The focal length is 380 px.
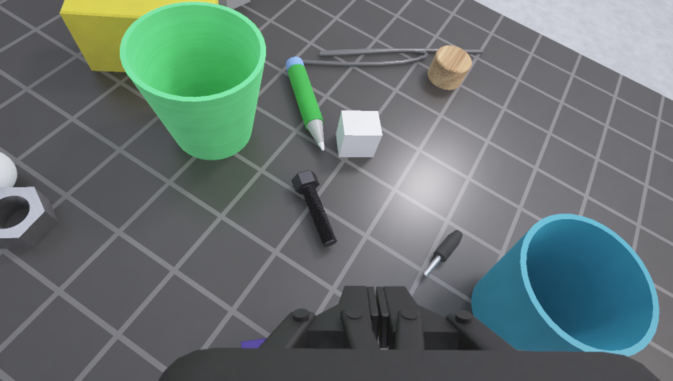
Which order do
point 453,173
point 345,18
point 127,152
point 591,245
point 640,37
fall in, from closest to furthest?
point 591,245
point 127,152
point 453,173
point 345,18
point 640,37

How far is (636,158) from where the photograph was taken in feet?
1.095

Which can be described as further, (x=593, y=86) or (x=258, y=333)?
(x=593, y=86)

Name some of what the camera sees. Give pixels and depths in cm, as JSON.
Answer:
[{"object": "bolt", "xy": [315, 208], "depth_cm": 25.5}, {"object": "cup", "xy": [570, 290], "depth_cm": 23.2}, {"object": "cylinder", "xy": [449, 67], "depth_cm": 32.0}, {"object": "marker", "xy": [305, 99], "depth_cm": 29.3}, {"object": "block", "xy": [358, 133], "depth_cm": 26.7}, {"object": "plug", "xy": [444, 251], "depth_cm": 25.5}]

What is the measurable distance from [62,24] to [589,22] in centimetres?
239.0

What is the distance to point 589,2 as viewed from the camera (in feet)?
6.808

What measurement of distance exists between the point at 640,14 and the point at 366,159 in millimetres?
2608

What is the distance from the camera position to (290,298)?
236 millimetres

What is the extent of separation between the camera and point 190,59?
0.261 meters

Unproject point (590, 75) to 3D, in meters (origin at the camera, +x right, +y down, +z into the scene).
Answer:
(0.250, -0.113, 0.377)

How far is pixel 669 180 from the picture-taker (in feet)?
1.073

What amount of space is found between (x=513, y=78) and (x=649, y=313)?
0.786 ft

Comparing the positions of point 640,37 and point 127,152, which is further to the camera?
point 640,37

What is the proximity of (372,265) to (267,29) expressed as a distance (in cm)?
22.9

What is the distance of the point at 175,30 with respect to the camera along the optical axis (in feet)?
0.795

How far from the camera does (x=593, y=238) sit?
0.683 ft

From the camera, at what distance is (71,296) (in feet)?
0.718

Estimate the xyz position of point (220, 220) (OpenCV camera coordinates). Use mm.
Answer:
(-77, 20, 253)
